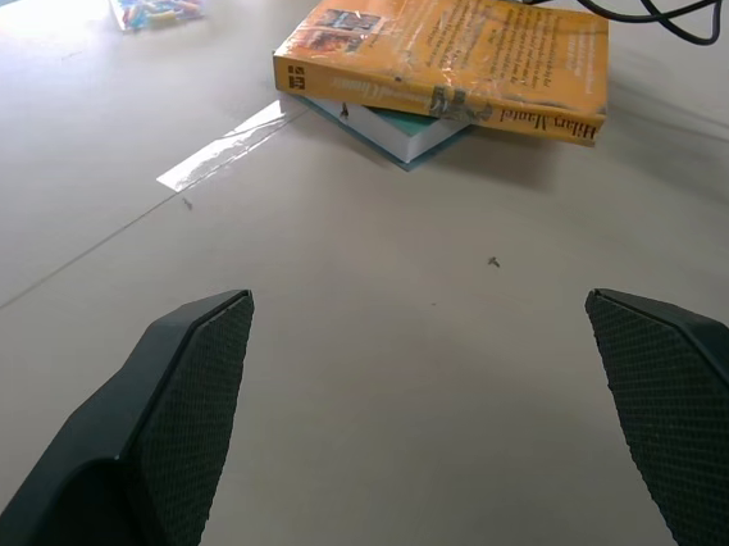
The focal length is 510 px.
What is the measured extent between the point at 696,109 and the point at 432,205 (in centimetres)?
26.8

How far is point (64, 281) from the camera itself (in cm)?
28.3

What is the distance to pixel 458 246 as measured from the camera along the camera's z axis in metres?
0.307

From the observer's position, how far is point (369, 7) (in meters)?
0.407

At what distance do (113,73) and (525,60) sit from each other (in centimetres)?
33.4

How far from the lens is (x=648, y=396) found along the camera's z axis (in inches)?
3.19

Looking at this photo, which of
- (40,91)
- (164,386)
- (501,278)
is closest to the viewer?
(164,386)

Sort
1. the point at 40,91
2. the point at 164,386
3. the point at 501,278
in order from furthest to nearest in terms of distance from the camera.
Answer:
1. the point at 40,91
2. the point at 501,278
3. the point at 164,386

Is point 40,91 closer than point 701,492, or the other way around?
point 701,492

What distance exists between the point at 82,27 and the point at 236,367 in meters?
0.513

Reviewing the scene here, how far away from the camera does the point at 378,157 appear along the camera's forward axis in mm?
358

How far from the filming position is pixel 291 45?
367 millimetres

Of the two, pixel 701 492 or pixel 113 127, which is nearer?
pixel 701 492

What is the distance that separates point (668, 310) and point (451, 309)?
0.194 metres

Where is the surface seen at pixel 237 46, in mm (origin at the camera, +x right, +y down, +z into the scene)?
(-115, -206, 455)

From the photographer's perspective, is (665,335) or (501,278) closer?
(665,335)

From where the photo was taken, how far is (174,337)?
0.073 m

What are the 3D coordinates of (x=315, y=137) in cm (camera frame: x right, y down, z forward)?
(-3.6, -9.9, 37.0)

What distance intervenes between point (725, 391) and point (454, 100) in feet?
0.979

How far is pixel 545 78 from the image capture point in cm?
34.0

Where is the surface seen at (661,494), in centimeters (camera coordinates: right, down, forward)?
(4.6, 3.4, 7.7)

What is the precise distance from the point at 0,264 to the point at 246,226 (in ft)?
0.461

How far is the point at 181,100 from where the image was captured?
398mm
